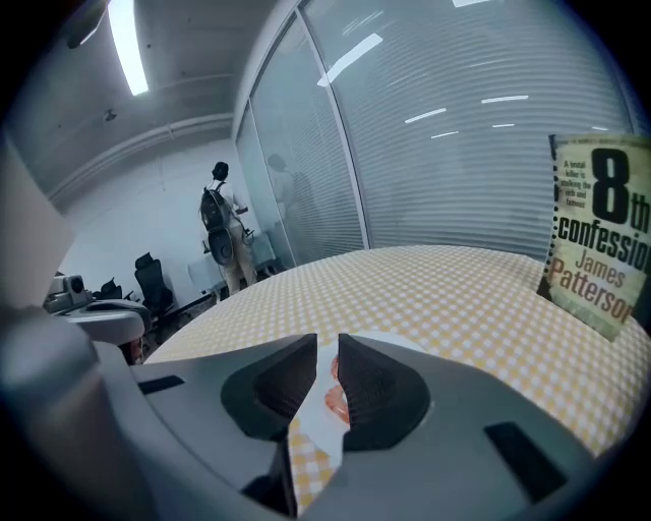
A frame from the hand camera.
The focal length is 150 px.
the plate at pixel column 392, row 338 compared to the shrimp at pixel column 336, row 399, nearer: The shrimp.
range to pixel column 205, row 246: 210 cm.
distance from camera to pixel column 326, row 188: 88 cm.
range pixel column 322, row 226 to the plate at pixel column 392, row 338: 95 cm.
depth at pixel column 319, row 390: 14 cm.
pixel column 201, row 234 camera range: 205 cm.
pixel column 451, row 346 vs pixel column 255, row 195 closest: Pixel column 451, row 346.
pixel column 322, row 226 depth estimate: 106 cm.
